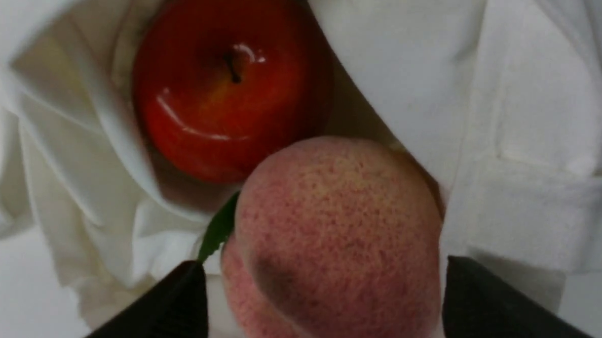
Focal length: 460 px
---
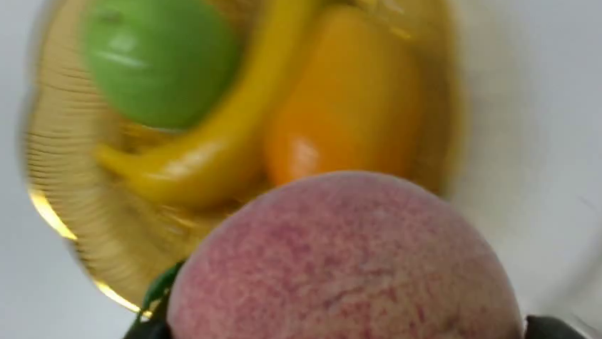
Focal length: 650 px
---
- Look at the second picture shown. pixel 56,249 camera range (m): 0.396
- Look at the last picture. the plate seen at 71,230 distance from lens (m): 0.365
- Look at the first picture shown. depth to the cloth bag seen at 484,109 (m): 0.128
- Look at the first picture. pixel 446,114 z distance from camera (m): 0.137
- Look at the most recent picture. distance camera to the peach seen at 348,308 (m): 0.095
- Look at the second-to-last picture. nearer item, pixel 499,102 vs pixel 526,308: pixel 526,308
